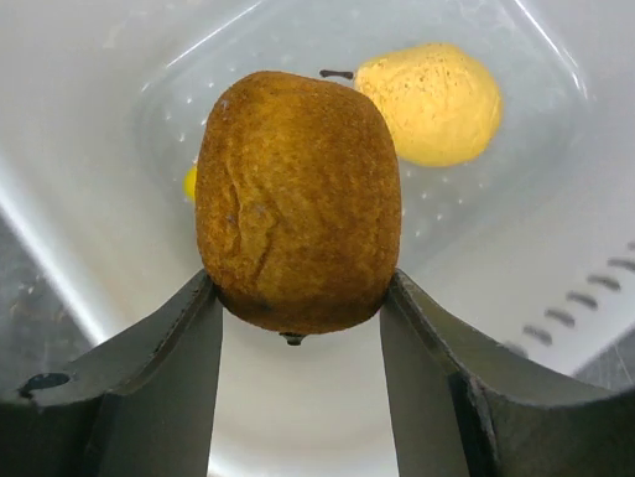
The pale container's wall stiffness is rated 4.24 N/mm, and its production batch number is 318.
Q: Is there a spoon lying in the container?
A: No, there is no spoon in the container.
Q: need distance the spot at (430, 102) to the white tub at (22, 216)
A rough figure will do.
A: 21 cm
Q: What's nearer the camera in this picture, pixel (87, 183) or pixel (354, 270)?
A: Pixel (354, 270)
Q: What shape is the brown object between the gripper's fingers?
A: It is a rounded, blocky oval.
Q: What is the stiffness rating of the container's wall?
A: 4.24 N/mm
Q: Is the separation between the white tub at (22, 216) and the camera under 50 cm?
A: Yes
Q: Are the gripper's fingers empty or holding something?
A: They are holding a brown object.
